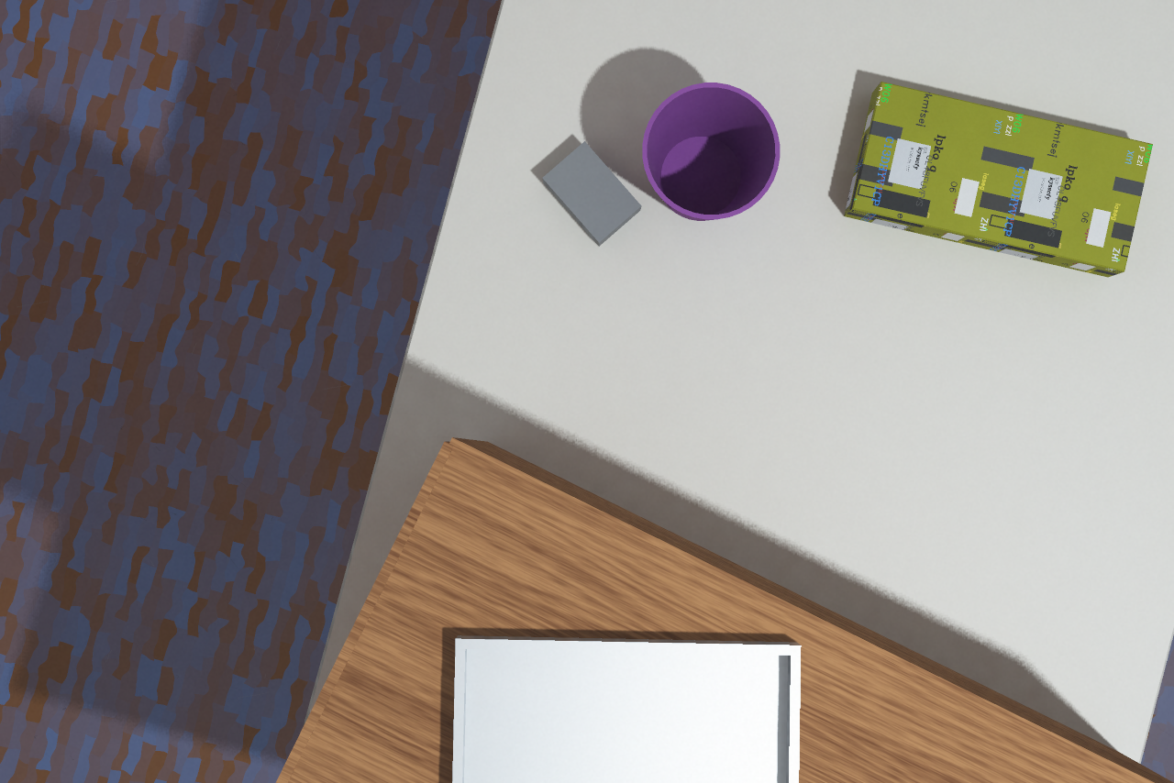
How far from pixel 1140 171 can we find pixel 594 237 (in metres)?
0.363

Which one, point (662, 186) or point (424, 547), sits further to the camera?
point (662, 186)

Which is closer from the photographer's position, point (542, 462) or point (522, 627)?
point (522, 627)

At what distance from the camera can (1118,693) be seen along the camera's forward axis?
117.4cm

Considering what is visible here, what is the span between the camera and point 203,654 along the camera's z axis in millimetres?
1994

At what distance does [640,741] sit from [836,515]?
14.05 inches

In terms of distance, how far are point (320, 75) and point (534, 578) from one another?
4.164 feet

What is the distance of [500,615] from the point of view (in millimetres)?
869

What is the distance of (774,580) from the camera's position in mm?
1177

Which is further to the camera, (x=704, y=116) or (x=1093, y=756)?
(x=704, y=116)

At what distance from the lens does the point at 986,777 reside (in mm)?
866

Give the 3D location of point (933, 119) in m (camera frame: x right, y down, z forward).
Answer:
(0.229, -0.180, 1.149)

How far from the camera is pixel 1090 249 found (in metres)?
1.146

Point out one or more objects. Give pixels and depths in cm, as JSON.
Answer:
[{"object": "box", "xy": [998, 180], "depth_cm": 114.8}]

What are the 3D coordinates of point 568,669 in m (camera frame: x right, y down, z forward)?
(-0.009, 0.138, 0.865)

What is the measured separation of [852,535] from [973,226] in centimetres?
22.2

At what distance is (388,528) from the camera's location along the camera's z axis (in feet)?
3.865

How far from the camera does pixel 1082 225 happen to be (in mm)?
1147
